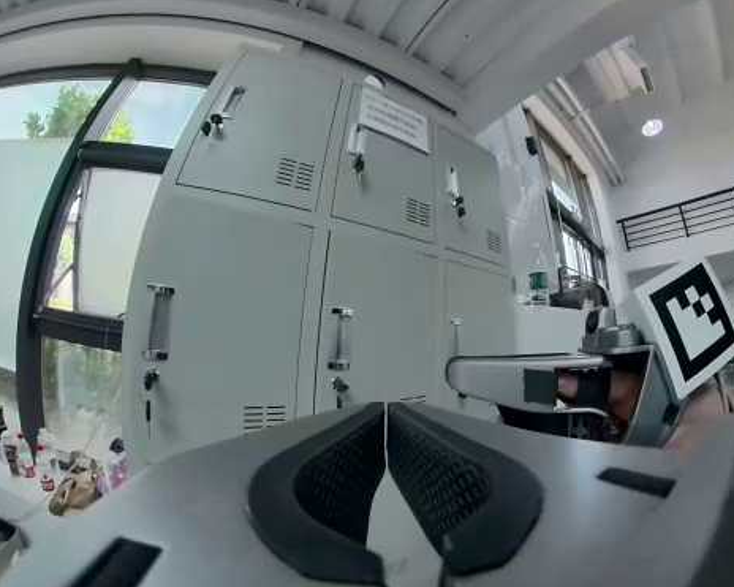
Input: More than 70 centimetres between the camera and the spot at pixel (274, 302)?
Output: Nope.
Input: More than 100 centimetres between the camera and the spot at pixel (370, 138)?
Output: Nope.
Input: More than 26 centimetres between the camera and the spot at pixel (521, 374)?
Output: Nope.
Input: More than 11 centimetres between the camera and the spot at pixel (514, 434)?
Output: Nope.
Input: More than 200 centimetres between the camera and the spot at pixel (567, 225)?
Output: Yep.
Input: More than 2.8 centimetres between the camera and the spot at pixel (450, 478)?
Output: Yep.
